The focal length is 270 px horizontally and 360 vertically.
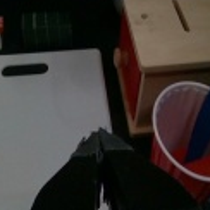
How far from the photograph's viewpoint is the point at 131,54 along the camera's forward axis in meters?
0.384

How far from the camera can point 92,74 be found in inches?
18.52

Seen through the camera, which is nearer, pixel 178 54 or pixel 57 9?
pixel 178 54

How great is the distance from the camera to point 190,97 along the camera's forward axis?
324 mm

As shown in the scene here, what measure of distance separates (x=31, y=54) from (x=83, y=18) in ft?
0.444

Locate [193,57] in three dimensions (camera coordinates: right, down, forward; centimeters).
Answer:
(11.0, -4.4, 34.5)

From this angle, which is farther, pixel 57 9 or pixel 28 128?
pixel 57 9

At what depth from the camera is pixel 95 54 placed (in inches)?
19.65

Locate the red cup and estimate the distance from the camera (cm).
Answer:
(173, 124), 33.3 cm

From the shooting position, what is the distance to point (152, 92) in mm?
360

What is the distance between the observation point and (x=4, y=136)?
1.275 ft

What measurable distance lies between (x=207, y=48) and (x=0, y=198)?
0.993 feet

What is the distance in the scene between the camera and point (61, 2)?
1.932 ft

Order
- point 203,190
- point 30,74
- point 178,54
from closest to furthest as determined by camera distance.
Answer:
point 203,190
point 178,54
point 30,74

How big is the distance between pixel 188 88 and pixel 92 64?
0.208 meters

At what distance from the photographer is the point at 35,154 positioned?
1.239ft

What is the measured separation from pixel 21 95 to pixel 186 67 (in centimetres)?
25.6

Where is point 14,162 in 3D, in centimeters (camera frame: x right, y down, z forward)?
(-12.5, 6.0, 36.7)
